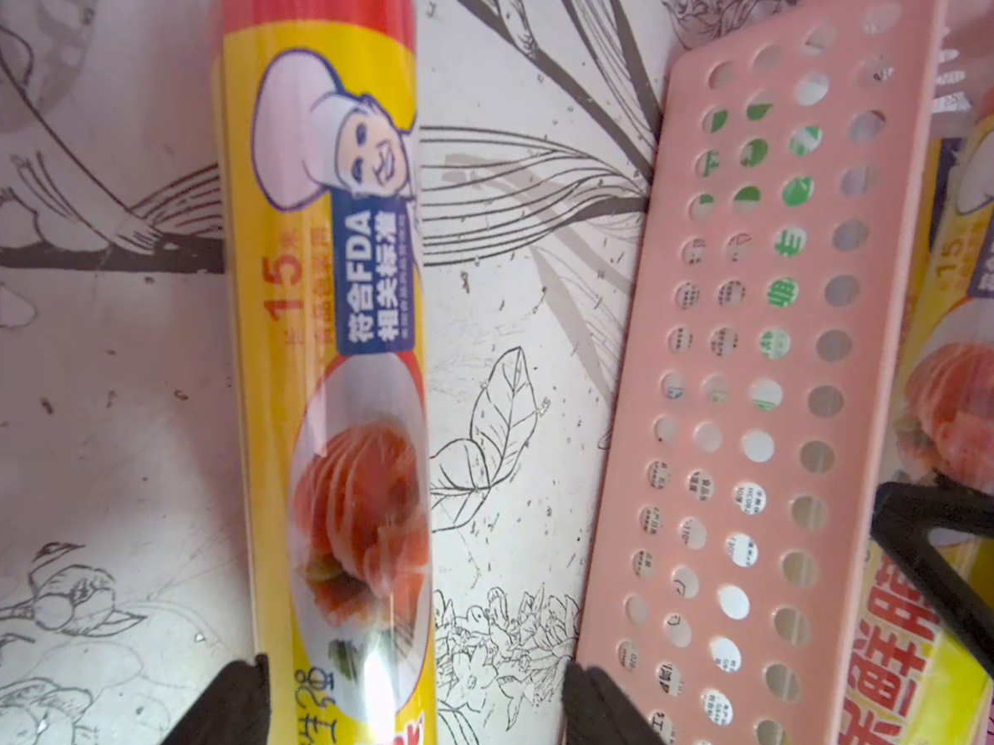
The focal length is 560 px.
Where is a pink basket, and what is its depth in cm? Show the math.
Position in the image: (782, 222)
Opposite edges: (629, 336), (887, 395)
Size in pixels = √((887 − 629)² + (395 − 336)²) = 265 px
Physical size ≈ 7.8 cm
Depth = focal length × physical size / size in pixels = 560 × 7.8 / 265 = 16.5 cm
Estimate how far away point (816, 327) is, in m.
0.159
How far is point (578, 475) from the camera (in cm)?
20.2
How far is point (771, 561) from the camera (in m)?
0.160
